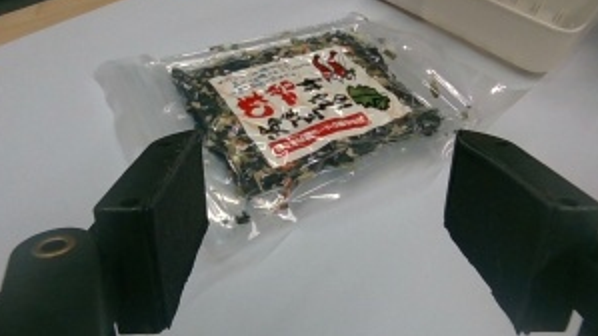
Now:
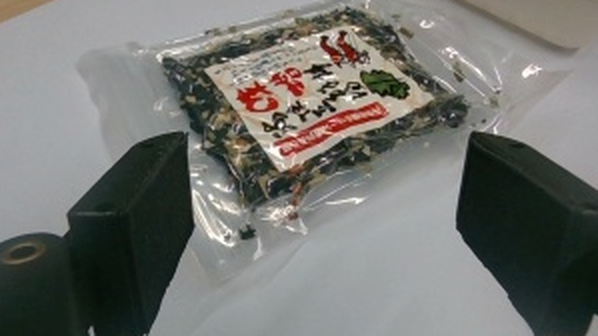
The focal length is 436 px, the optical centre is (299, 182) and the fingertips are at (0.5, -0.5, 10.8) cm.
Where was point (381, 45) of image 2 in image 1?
[366, 64]
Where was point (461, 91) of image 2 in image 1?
[435, 105]
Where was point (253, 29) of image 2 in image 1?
[253, 46]
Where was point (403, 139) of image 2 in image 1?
[382, 144]
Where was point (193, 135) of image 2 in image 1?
[203, 134]
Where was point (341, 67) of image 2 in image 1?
[330, 81]
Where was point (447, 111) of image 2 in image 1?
[422, 121]
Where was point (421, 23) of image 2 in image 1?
[403, 46]
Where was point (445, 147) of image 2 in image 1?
[419, 152]
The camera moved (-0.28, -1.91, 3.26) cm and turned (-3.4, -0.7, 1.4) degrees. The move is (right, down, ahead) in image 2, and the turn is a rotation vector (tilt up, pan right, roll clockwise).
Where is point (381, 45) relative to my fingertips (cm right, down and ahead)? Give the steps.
Match in image 1: (366, 64)
Lens distortion: small, but the point shifts too little to triangulate reliably
Depth: about 32.1 cm
Right of the camera = (x - centre x) * depth / focal length = (381 - 299) * 32.1 / 436 = 6.0 cm
Down from the camera = (y - centre y) * depth / focal length = (45 - 182) * 32.1 / 436 = -10.1 cm
Offset = (right, down, depth) - fingertips = (6.0, -10.1, 32.1) - (0.5, -0.5, 10.8) = (5.5, -9.6, 21.3) cm
Between the fingers? no
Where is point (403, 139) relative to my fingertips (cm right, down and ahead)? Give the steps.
Match in image 1: (382, 144)
Lens distortion: small
Without the rotation = (382, 144) rotated by (3.4, 0.7, -1.4) degrees = (387, 116)
Parallax in y = 116 - 139 = -23 px
Pixels from centre = 116 - 182 = -66 px
Depth = (focal length * move down - pixels from centre * move ahead) / parallax = (436 * (-1.91) - (-66) * 3.26) / (-23) = (-832.76 - (-215.16)) / (-23) = -617.6 / (-23) = 26.9 cm
Right of the camera = (x - centre x) * depth / focal length = (403 - 299) * 26.9 / 436 = 6.4 cm
Down from the camera = (y - centre y) * depth / focal length = (139 - 182) * 26.9 / 436 = -2.7 cm
Offset = (right, down, depth) - fingertips = (6.4, -2.7, 26.9) - (0.5, -0.5, 10.8) = (5.9, -2.2, 16.1) cm
Between the fingers? no
